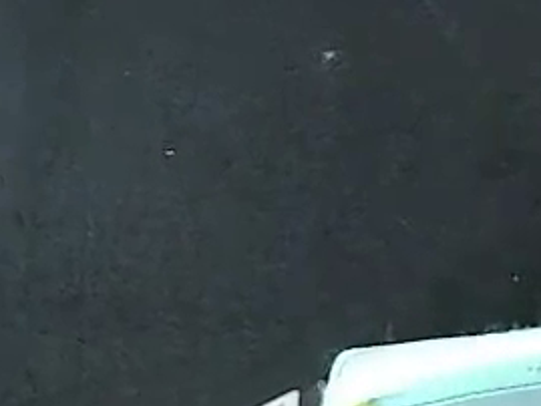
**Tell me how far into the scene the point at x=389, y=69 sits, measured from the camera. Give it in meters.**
About 0.359 m.

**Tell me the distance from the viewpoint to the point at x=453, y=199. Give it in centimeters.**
About 34.2 cm.

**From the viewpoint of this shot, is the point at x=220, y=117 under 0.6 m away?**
Yes.

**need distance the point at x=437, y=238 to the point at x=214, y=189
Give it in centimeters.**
About 8.5 cm.

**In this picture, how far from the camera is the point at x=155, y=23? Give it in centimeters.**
About 36.8 cm.

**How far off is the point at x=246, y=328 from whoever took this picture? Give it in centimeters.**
About 32.9 cm.

